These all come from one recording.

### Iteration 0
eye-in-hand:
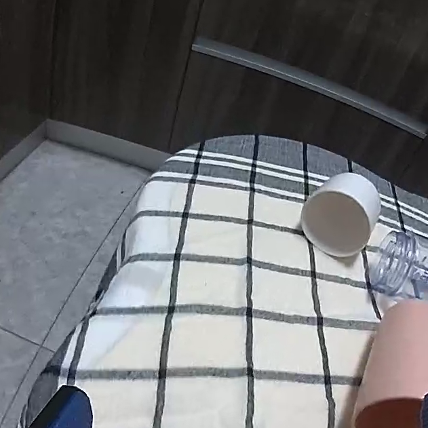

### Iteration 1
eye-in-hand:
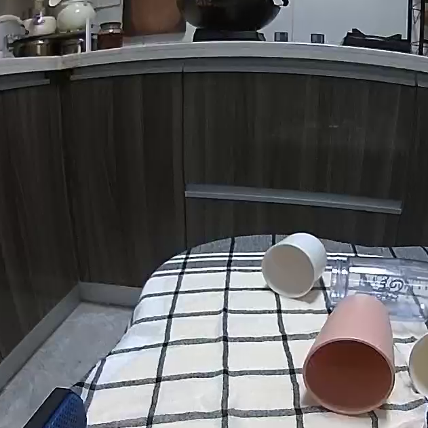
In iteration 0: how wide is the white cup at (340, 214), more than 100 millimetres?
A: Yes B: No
B: No
